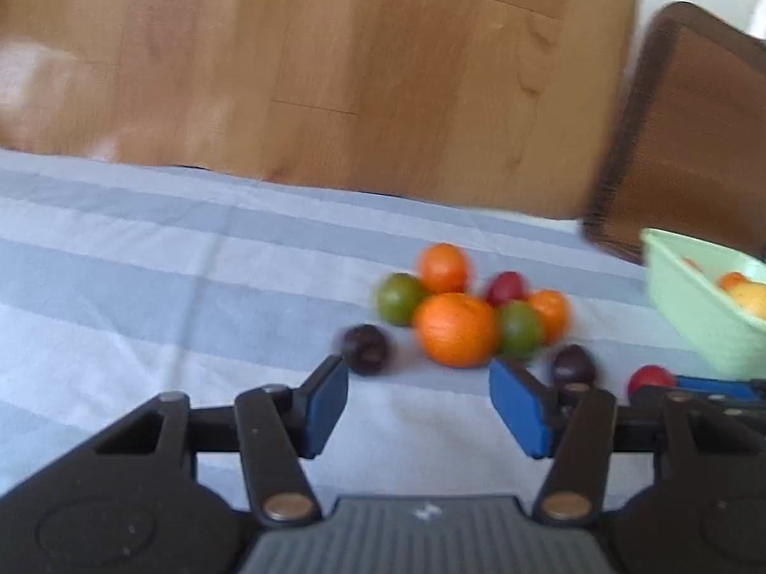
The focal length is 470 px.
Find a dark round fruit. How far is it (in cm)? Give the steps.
Pixel: (368, 351)
Opposite edges: (353, 327), (380, 371)
Size in pixels = √((380 − 353)² + (371 − 327)²) = 52 px
Real size ≈ 2.4 cm
Distance = focal length × real size ÷ size in pixels = 470 × 2.4 ÷ 52 = 21.7 cm
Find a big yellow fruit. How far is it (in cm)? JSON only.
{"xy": [763, 302], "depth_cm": 27.8}
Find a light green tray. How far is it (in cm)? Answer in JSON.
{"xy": [742, 345], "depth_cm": 26.4}
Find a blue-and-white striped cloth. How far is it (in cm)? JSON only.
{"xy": [73, 291], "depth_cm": 19.9}
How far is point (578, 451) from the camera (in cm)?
7.5
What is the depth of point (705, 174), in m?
0.527
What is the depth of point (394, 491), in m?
0.158
